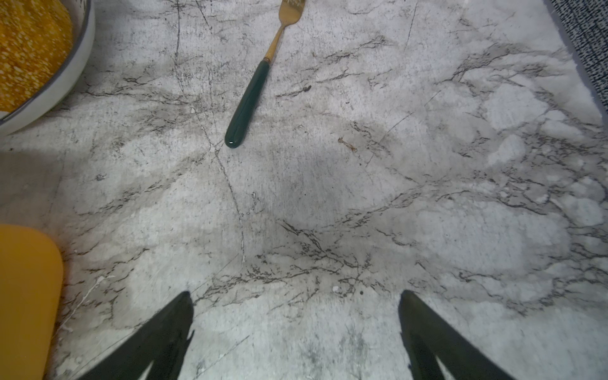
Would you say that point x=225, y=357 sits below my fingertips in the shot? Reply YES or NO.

YES

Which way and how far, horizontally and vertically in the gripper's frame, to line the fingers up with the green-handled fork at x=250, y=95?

left 4.3 centimetres, up 6.9 centimetres

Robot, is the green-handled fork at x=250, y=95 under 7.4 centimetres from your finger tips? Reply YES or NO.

NO

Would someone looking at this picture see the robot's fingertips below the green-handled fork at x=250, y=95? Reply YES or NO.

YES

